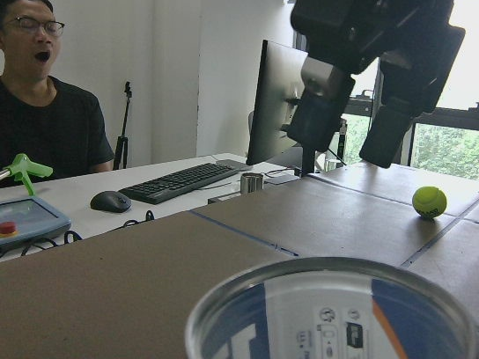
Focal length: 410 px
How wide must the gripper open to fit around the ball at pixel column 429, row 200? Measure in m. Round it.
About 0.07 m.
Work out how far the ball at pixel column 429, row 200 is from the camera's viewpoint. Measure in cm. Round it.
The camera is 83 cm from the ball at pixel column 429, row 200.
